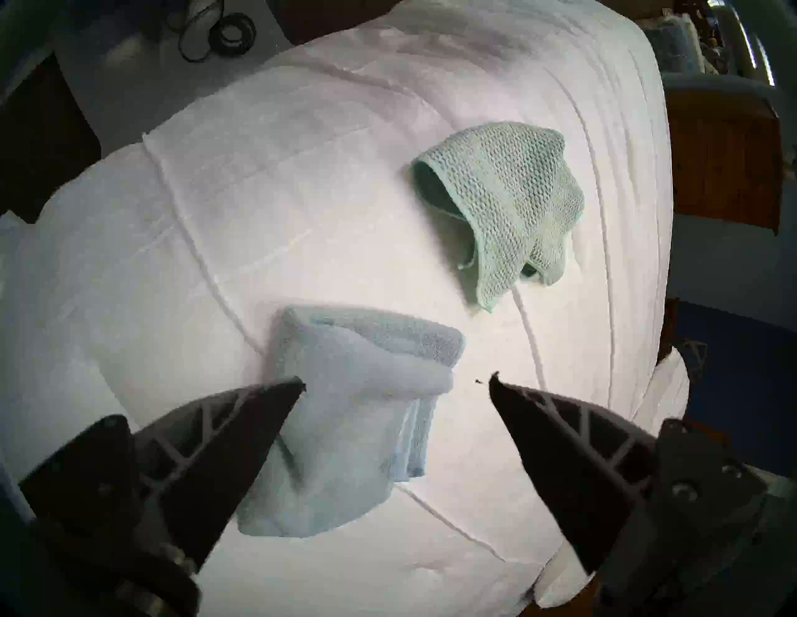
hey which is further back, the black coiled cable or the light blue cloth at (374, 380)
the black coiled cable

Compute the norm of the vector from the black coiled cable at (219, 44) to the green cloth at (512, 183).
819 mm

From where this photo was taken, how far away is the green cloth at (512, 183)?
248 mm

